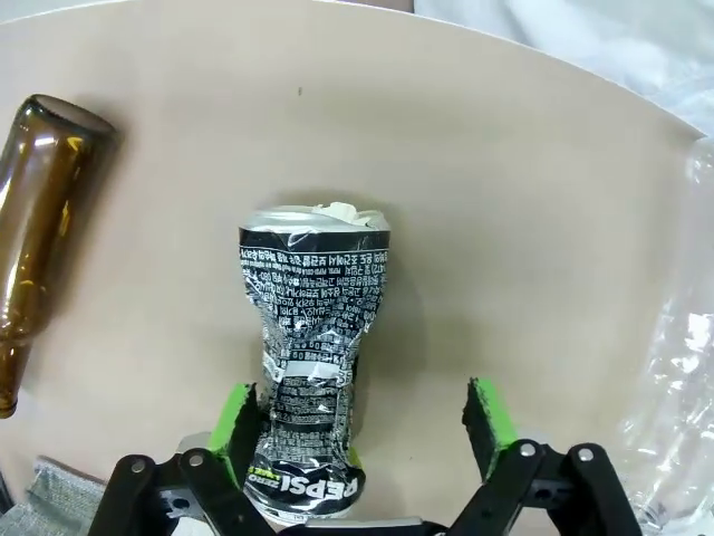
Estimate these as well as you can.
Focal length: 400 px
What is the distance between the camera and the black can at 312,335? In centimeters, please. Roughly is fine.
14 centimeters

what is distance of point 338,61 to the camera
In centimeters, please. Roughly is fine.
16 centimeters

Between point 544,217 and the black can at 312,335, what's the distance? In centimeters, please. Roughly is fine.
12 centimeters

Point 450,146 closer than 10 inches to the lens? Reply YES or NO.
YES

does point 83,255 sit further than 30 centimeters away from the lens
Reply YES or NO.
NO

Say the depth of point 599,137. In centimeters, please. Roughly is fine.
17 centimeters

